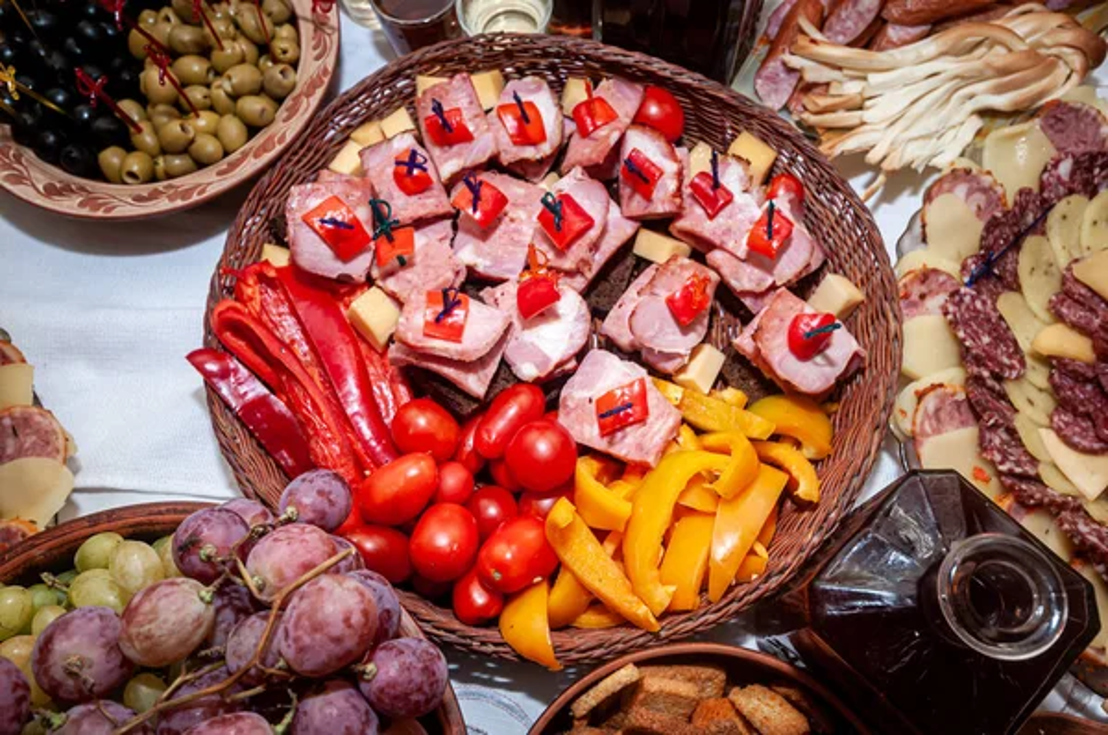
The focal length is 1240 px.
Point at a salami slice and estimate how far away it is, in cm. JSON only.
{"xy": [985, 333], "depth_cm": 72.1}
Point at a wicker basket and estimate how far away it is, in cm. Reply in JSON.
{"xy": [704, 124], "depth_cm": 80.4}
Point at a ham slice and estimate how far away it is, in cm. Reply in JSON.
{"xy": [789, 364], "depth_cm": 72.2}
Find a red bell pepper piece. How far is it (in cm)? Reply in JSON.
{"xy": [255, 409], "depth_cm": 73.0}
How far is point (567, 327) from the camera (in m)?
0.743
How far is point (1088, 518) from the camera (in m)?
0.692
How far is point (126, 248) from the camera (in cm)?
85.3
